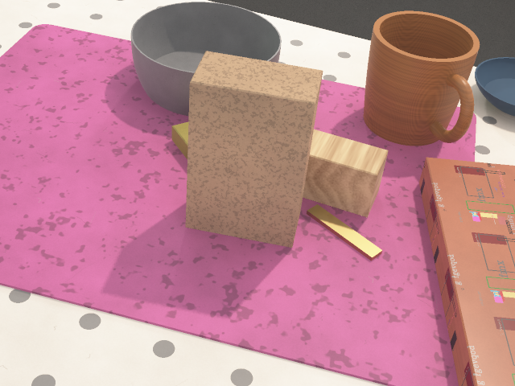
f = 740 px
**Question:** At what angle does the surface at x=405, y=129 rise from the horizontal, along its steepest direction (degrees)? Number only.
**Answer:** 83

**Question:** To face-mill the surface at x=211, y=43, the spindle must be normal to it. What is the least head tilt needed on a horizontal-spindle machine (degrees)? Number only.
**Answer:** 20

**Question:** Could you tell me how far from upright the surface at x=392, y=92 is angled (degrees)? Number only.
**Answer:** 4

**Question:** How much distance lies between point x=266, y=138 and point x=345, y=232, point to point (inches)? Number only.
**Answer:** 4.1

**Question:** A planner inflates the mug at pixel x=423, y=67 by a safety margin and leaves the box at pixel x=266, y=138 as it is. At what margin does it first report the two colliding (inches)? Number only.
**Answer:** 4.6

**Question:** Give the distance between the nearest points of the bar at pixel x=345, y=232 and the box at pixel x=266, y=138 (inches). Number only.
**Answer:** 0.2

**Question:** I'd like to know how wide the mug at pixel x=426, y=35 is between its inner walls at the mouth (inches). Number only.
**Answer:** 2.9

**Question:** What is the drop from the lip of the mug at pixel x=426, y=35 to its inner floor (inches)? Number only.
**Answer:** 3.1

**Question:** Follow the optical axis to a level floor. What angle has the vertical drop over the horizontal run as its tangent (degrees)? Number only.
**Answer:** 40

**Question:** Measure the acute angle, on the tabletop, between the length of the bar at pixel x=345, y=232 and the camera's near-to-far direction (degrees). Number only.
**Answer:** 47

